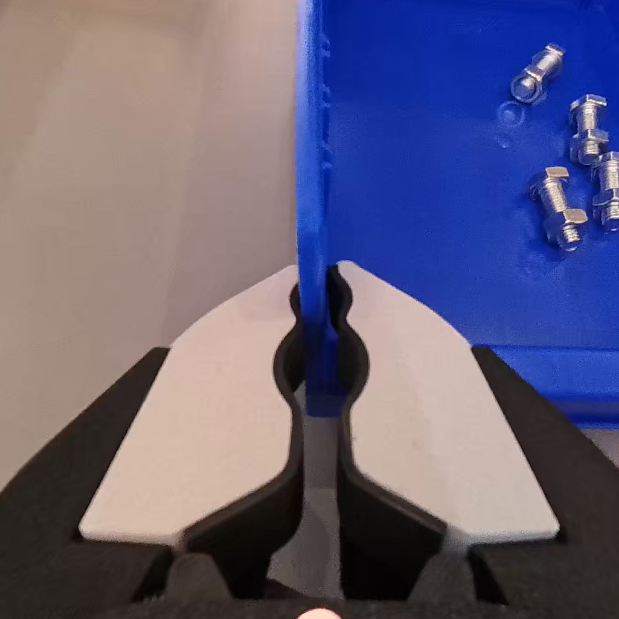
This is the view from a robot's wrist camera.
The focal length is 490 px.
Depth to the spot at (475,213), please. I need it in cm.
22.3
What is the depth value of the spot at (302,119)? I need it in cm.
11.5
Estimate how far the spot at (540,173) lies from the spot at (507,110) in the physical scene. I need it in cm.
5.4
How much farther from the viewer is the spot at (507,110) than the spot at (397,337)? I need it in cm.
15.9
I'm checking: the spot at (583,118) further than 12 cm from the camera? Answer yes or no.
Yes.
